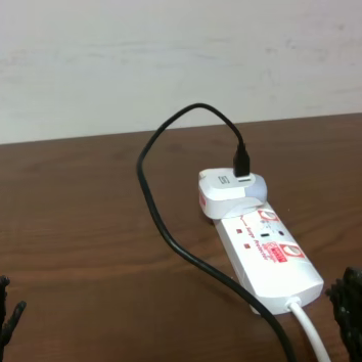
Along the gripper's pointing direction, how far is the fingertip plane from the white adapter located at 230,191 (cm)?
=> Roughly 23.3 centimetres
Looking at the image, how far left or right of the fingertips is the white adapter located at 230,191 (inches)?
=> Right: 2.7 inches
